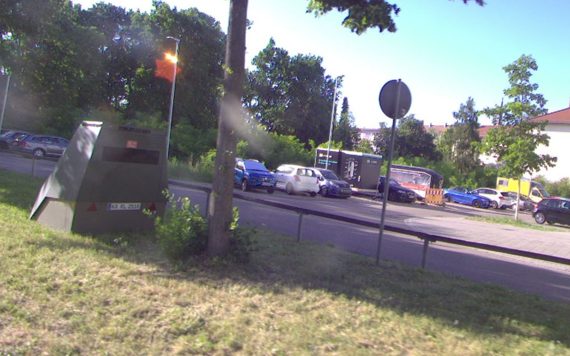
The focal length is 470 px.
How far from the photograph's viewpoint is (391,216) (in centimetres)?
1964

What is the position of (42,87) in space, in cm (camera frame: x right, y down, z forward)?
(-3057, -1116, 6541)

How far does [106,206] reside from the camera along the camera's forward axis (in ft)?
25.1

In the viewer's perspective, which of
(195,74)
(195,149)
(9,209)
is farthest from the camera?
(195,74)

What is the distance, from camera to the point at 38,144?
30801 mm

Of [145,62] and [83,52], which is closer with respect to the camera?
[83,52]

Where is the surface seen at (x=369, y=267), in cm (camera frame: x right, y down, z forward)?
(131, 133, 717)

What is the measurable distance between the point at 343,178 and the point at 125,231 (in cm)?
2223

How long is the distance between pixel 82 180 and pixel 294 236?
13.8 feet

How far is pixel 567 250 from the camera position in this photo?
12720 millimetres

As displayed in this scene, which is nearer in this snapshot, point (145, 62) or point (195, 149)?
point (195, 149)

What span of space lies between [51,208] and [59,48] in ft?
220

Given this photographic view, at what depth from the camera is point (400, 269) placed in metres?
7.24

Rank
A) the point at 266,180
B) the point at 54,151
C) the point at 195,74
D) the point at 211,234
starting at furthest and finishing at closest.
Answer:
the point at 195,74 > the point at 54,151 > the point at 266,180 > the point at 211,234

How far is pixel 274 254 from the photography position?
727 cm

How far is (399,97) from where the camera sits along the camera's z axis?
7.22 meters

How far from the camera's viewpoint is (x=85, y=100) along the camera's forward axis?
73198mm

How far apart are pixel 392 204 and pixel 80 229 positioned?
2233cm

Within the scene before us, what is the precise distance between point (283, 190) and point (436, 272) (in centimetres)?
1980

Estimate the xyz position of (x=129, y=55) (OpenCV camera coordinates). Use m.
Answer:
(-21.81, -16.79, 71.08)

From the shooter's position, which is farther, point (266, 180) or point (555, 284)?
point (266, 180)

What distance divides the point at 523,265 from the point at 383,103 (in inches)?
222

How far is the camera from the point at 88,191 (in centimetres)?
739
